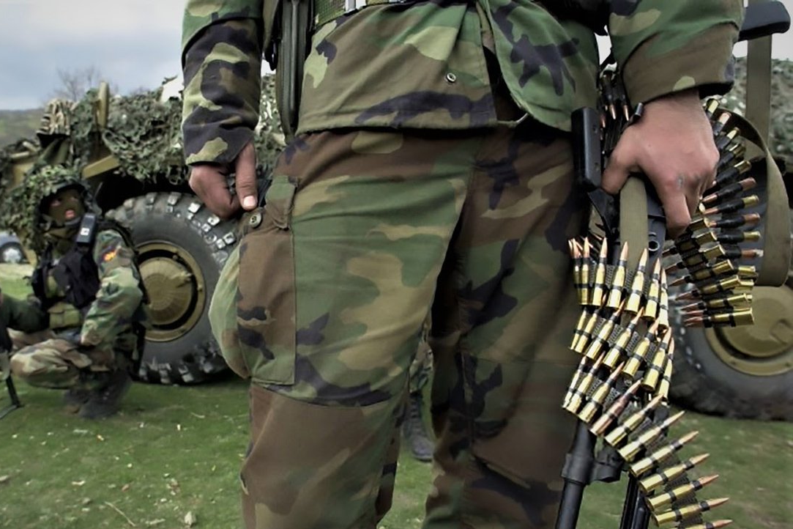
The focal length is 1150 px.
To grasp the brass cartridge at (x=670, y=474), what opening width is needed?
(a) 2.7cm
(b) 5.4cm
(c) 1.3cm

(c) 1.3cm

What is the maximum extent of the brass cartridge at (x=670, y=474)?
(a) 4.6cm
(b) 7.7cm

(b) 7.7cm

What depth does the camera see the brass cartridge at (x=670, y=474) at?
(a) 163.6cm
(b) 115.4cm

(b) 115.4cm

